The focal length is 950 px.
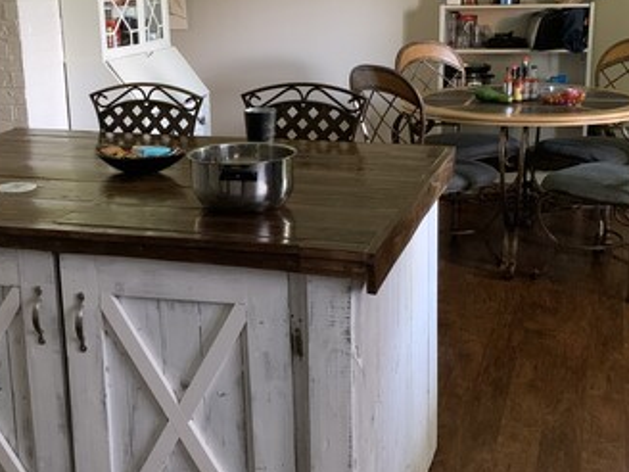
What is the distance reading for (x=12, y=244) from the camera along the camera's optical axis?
1.90 metres

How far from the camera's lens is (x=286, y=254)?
1718 millimetres

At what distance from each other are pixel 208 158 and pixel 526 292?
2228 mm

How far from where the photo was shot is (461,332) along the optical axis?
3572 millimetres

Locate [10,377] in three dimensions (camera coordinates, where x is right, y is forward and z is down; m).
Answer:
(-0.67, 2.03, 0.31)

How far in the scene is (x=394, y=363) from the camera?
6.90 feet

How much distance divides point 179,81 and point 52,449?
132 inches

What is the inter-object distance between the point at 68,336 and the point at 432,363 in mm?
1035

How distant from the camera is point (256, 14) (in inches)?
258

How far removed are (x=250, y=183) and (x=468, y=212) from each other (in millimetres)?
3496

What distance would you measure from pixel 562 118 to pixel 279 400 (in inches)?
101

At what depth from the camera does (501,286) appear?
4.06 metres

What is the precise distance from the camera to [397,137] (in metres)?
4.50

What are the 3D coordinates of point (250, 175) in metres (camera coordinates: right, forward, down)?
(-0.13, 1.92, -0.12)

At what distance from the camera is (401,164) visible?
2455mm

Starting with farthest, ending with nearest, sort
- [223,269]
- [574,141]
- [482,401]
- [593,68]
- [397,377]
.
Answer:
[593,68] → [574,141] → [482,401] → [397,377] → [223,269]

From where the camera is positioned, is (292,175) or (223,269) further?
(292,175)

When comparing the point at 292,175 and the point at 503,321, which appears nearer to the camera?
the point at 292,175

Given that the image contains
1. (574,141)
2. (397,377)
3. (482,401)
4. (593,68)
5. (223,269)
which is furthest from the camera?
(593,68)

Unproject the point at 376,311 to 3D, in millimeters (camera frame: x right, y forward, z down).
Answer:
(123, 1923, 151)

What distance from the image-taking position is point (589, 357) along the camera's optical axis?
3.35 m

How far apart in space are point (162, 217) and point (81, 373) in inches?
14.4

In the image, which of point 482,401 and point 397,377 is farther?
point 482,401
